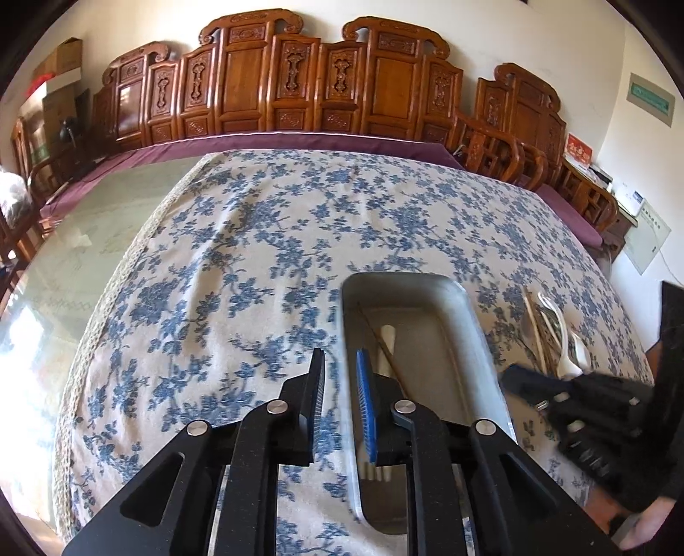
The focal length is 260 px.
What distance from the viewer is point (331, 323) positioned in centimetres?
26.0

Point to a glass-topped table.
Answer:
(77, 257)

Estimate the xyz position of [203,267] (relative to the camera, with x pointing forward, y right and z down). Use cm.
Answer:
(28.1, -16.4, -2.7)

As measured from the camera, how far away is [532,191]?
28.55 inches

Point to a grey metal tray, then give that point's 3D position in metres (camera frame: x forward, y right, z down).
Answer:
(470,325), at (0.219, 0.118, 0.032)

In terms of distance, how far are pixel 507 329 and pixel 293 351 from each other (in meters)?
0.253

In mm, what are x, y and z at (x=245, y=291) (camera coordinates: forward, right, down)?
(276, -106, 0)

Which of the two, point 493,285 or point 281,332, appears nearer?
point 281,332

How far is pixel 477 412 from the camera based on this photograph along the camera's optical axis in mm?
196

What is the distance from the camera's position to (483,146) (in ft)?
2.693

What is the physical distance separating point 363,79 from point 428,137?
42.8 centimetres

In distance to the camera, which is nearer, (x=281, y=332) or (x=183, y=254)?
(x=281, y=332)

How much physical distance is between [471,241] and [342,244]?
0.714 feet

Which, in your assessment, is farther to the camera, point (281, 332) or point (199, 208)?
point (199, 208)

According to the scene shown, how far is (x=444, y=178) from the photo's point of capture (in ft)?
1.812

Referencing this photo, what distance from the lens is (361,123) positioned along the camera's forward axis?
1.054 m

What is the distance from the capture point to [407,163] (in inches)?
22.77

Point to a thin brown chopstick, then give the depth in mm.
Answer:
(385, 347), 245 mm

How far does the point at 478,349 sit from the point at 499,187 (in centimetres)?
60.6

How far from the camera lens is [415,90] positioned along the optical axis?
94.7 cm
